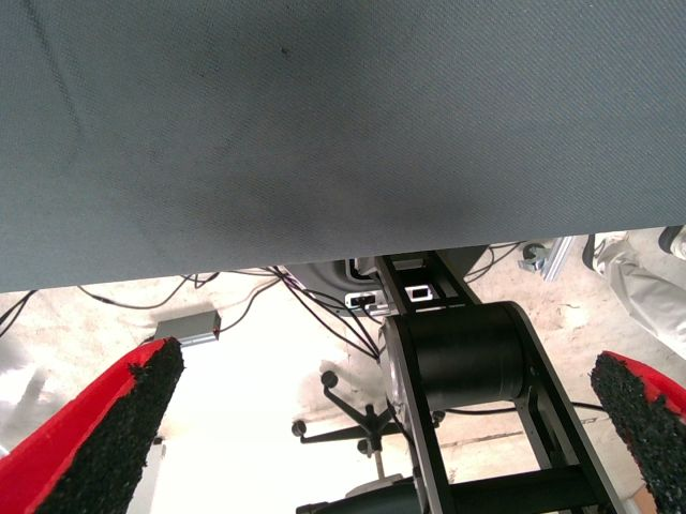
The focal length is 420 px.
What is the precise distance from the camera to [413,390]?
434mm

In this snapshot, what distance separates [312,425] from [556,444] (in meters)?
1.58

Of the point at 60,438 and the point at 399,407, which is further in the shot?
the point at 399,407

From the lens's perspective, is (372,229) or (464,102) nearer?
(464,102)

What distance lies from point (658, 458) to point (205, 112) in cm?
14.9

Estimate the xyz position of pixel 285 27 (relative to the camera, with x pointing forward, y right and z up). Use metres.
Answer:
(0.125, -0.020, 0.071)

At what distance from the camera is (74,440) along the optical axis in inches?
2.49

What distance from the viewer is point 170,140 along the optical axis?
0.14 metres

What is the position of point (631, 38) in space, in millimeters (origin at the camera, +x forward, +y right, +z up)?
(140, 96, 76)

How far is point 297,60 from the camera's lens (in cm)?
13.1

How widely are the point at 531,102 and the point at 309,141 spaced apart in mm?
82

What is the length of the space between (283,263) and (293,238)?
0.047 ft

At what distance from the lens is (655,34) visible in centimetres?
14.1

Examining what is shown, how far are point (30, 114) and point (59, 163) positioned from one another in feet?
0.06

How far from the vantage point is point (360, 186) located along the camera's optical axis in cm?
16.3

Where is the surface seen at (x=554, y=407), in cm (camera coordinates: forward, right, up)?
(41.8, 20.6, -14.8)

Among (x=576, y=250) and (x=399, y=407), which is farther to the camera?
(x=576, y=250)

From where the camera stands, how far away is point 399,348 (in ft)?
1.54

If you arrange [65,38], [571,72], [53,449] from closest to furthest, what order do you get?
[53,449]
[65,38]
[571,72]

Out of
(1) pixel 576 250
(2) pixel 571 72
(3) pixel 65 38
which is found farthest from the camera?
(1) pixel 576 250

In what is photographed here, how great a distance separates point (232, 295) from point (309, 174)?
1.24 meters

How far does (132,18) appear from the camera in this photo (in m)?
0.12

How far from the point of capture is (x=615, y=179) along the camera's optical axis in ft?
0.58
